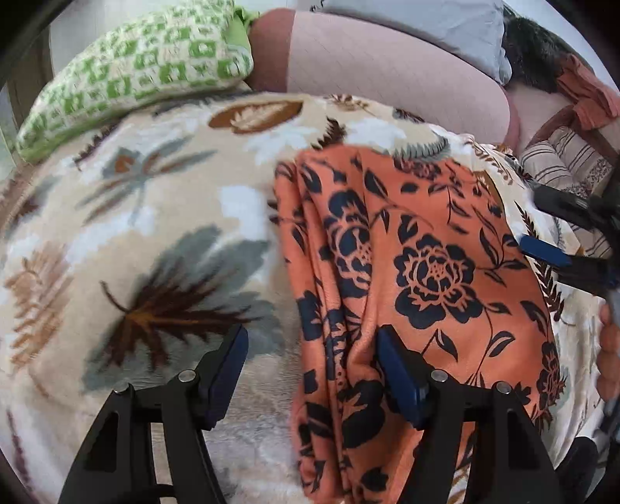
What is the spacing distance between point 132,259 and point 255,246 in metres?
0.105

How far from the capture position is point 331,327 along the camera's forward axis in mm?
114

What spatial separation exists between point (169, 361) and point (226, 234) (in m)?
0.106

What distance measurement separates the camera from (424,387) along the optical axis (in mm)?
65

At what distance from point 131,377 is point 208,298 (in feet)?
0.266

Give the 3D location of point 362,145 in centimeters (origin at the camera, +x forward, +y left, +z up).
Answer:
(30.0, -7.1, 14.7)

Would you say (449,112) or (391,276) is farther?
(449,112)

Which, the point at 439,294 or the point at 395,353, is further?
the point at 439,294

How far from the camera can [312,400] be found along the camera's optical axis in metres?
0.099

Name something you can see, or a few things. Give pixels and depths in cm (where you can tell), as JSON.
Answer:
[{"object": "green-and-white checked pillow", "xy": [127, 77]}, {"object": "pink bolster", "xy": [388, 77], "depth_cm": 40.3}, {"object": "leaf-patterned blanket", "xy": [155, 232], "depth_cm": 17.2}, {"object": "grey pillow", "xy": [419, 18]}, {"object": "striped cushion", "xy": [563, 162]}]

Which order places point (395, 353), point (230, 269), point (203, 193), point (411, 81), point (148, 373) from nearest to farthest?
point (395, 353) < point (148, 373) < point (230, 269) < point (203, 193) < point (411, 81)

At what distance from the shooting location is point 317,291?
127mm

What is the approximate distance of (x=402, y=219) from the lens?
15.6cm

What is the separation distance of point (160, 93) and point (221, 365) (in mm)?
418

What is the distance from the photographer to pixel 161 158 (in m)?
0.230

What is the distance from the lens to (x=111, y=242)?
0.515 ft

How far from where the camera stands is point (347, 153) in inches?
6.99

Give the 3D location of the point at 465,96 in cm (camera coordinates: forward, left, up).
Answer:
(41.9, -39.7, 40.7)
